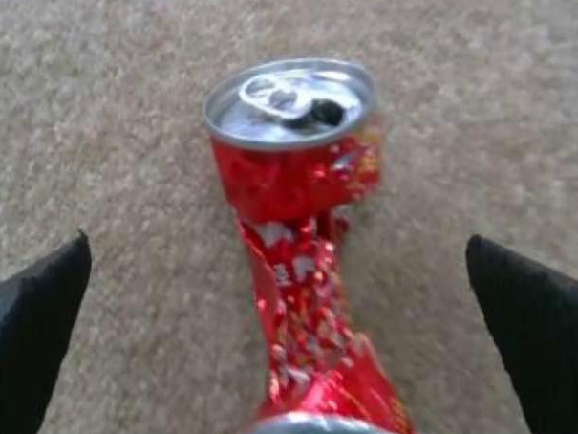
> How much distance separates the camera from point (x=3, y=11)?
Its depth is about 0.189 m.
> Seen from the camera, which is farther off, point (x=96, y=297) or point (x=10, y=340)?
Point (x=96, y=297) is further.
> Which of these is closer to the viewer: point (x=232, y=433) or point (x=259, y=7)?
Going with point (x=232, y=433).
